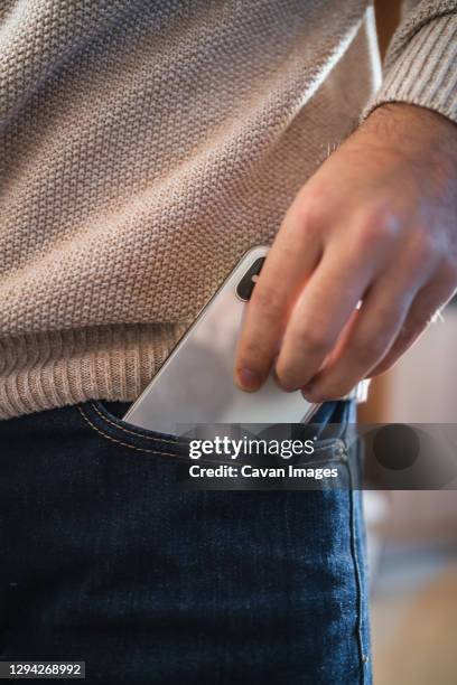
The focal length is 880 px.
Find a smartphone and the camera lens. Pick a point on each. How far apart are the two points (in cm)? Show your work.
Smartphone: pixel (212, 369), depth ≈ 42.8 cm
Camera lens: pixel (250, 280), depth ≈ 42.1 cm
Offset in the image plane ≈ 4.7 cm
Depth offset = 42.8 − 42.1 = 0.7 cm
Distance = √(offset in the image plane² + depth offset²) = √(4.7² + 0.7²) = 4.8 cm
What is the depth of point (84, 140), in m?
0.426
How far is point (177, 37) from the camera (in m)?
0.433
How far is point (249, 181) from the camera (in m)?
0.435
